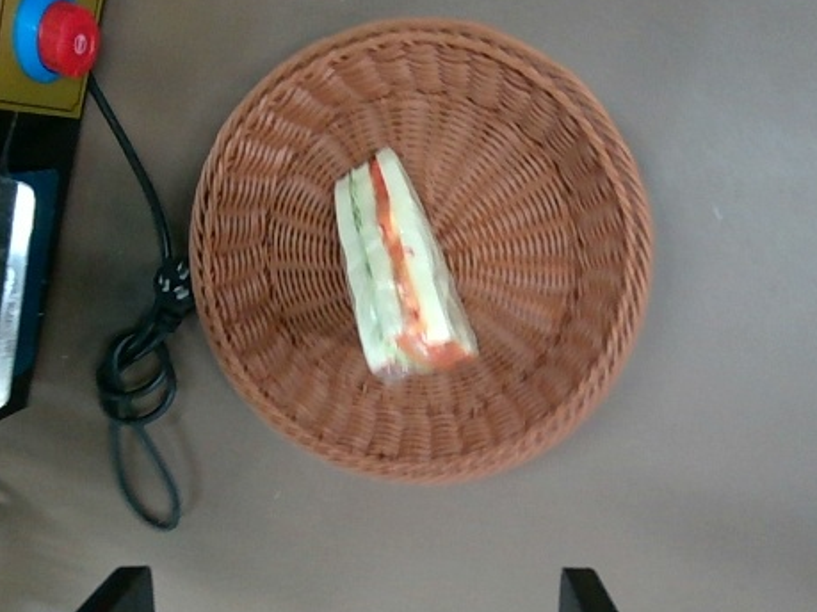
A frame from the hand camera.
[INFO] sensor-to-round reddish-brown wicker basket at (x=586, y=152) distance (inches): 16.3
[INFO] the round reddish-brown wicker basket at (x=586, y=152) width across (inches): 11.4
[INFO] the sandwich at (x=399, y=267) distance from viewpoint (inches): 15.4
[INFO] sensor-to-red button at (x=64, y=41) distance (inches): 15.7
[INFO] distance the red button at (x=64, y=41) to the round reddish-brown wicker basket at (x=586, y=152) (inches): 12.3
